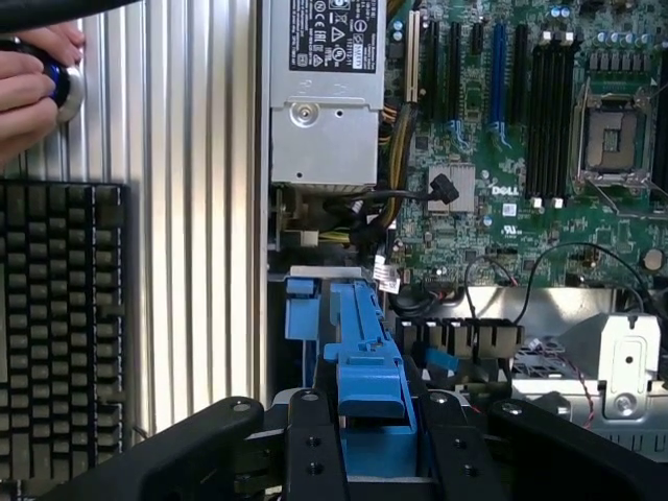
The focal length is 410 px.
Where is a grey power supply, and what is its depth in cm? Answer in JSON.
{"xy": [328, 42], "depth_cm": 23.7}
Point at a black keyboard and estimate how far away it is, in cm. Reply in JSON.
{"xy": [64, 287], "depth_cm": 38.2}
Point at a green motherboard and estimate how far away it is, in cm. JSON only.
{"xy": [537, 192], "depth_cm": 39.4}
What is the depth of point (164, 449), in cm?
8.6
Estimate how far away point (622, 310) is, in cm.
42.5
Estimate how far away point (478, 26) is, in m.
0.379
